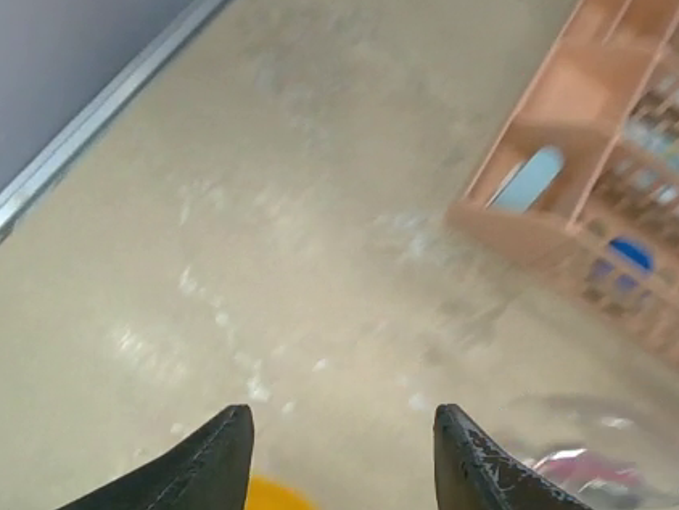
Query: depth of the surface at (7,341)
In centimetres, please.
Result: about 40.5 cm
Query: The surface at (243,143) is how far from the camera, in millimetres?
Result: about 467 mm
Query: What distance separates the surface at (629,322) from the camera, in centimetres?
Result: about 45.4 cm
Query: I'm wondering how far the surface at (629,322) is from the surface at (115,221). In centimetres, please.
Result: about 37.8 cm
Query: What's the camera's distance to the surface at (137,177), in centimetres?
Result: about 44.9 cm
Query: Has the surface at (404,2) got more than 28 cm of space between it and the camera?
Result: yes
